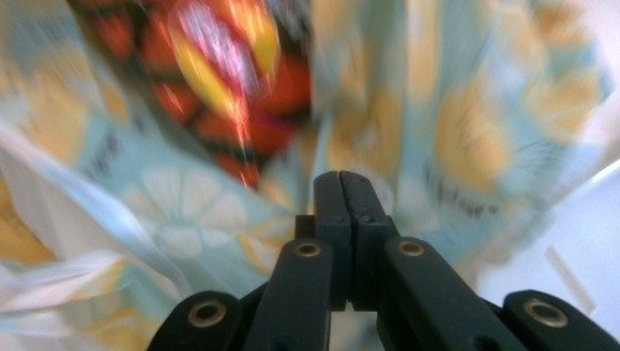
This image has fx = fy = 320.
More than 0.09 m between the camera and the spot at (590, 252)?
Yes.
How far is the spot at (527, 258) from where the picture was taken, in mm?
161 mm.
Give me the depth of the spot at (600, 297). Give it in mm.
159 mm.
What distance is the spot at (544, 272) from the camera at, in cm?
16.0 cm.
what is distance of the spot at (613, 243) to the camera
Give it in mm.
168 mm.
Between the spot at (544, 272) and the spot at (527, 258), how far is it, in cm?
1.1 cm.
